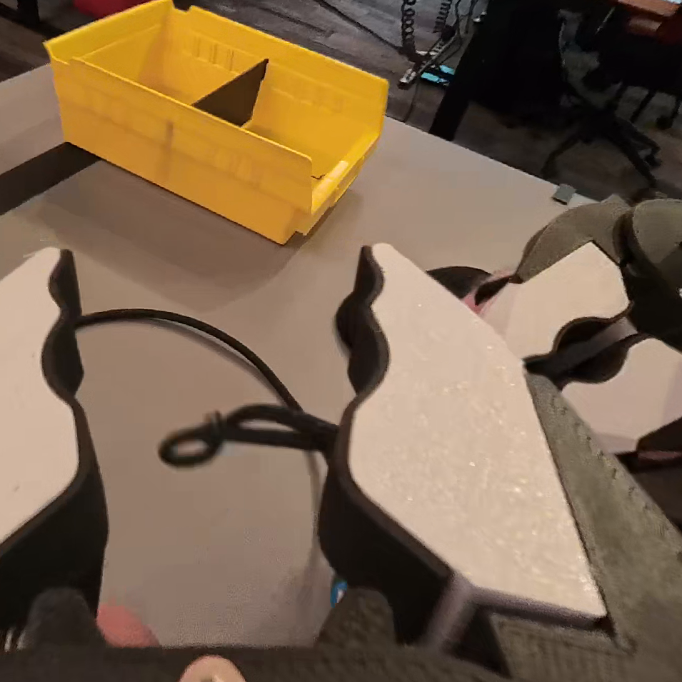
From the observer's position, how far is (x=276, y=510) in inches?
14.57

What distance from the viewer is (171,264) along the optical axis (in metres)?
0.480

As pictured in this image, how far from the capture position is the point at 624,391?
0.660ft

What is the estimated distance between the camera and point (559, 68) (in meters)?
2.692

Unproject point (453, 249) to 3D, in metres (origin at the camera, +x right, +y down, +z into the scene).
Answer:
(0.104, -0.098, 0.622)

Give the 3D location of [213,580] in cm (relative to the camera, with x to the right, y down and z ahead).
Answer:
(-7.7, 13.4, 32.9)

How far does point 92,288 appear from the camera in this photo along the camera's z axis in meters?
0.435

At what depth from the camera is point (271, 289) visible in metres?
0.499

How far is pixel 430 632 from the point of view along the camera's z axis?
7.2cm

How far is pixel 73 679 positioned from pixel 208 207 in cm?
52.8

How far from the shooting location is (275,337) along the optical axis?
0.465 metres

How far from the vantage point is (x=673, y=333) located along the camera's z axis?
0.229 metres

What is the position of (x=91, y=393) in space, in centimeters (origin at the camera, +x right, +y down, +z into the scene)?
(-17.6, 3.6, 37.5)

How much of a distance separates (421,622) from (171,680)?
32 millimetres
